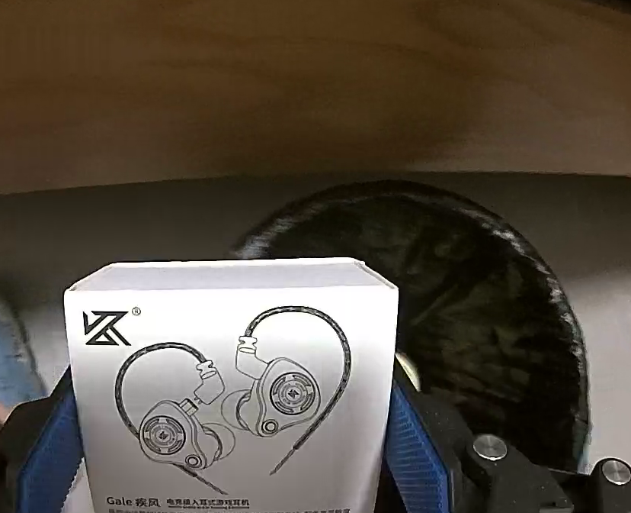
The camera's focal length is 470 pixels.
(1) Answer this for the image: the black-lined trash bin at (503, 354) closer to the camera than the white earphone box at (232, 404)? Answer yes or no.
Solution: No.
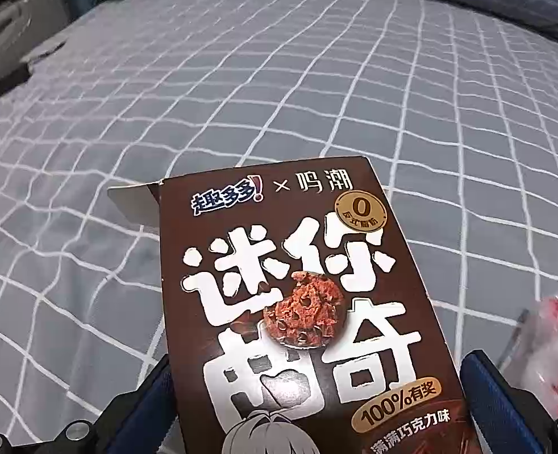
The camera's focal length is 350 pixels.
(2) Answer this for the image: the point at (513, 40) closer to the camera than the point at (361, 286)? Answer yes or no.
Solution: No.
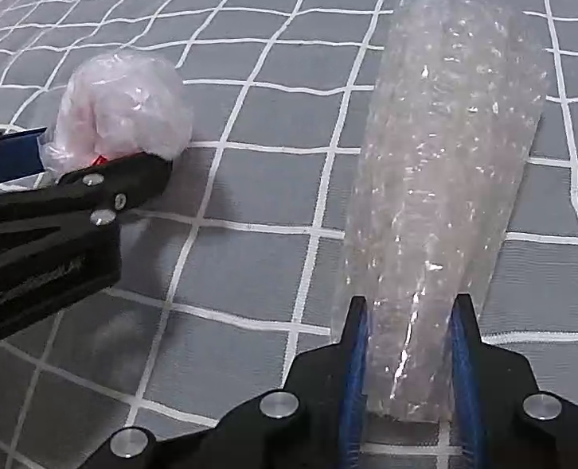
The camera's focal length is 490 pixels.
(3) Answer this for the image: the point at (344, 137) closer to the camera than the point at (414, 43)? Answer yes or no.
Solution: No.
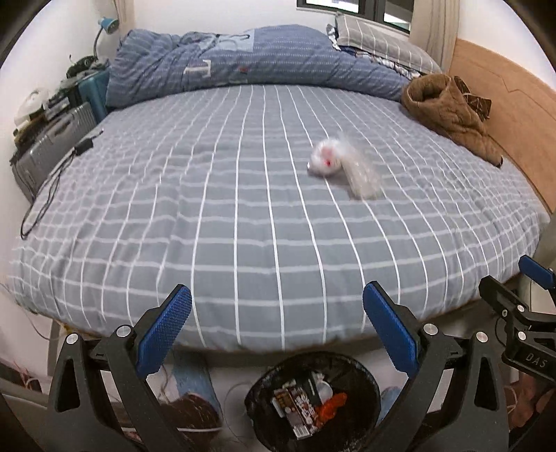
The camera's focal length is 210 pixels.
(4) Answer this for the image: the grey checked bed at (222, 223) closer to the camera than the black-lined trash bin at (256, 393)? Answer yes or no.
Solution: Yes.
